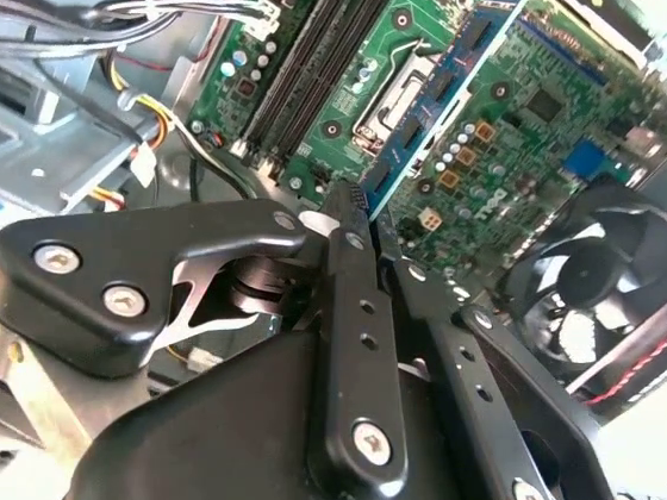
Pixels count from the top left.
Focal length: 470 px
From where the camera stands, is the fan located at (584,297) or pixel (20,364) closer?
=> pixel (20,364)
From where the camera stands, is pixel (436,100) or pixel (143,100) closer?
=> pixel (436,100)
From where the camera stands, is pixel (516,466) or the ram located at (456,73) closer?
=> pixel (516,466)
